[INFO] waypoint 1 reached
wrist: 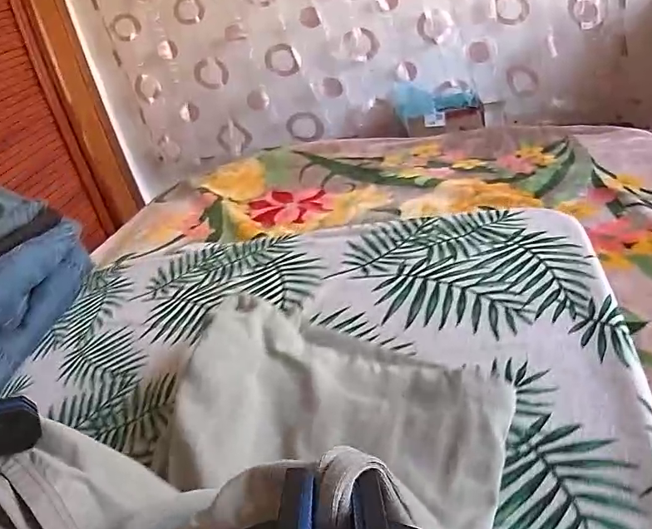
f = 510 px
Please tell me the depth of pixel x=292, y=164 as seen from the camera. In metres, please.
~1.449 m.
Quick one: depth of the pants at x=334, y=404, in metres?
~0.264 m.
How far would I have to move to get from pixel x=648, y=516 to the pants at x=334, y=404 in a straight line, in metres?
~0.169 m.
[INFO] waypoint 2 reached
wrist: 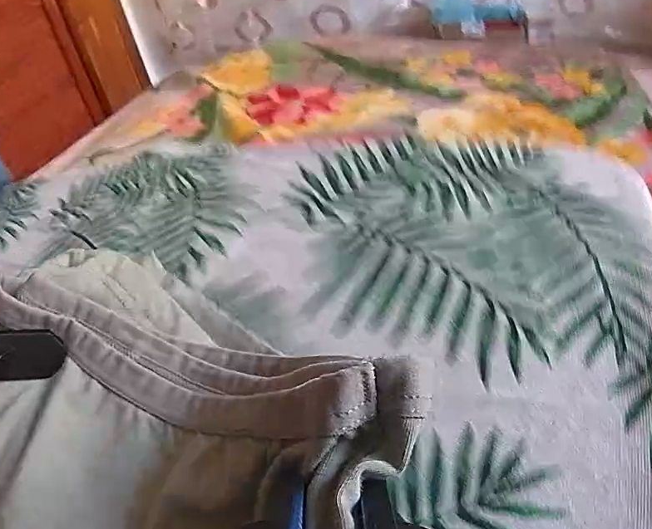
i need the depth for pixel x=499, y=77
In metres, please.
~1.049 m.
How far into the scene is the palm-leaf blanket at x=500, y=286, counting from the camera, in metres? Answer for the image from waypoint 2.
~0.229 m.
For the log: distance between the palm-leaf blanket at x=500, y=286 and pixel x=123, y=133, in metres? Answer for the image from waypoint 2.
~1.081 m.
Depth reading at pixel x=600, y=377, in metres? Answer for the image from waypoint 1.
~0.248 m.
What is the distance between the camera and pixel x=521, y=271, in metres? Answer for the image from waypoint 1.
~0.354 m.
